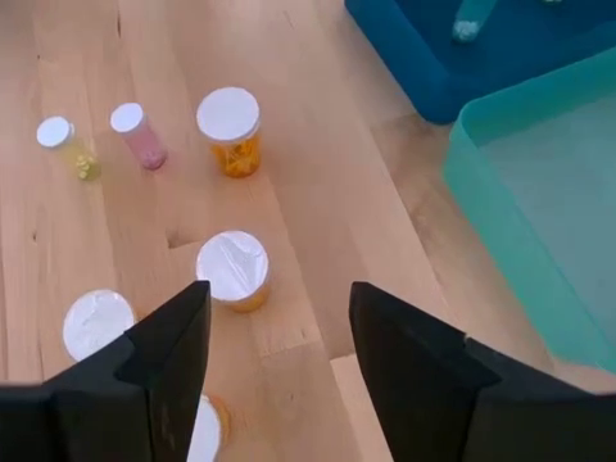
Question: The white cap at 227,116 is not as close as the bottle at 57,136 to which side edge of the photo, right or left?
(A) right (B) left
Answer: (B)

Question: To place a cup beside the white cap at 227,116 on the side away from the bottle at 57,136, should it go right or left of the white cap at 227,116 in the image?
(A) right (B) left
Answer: (A)

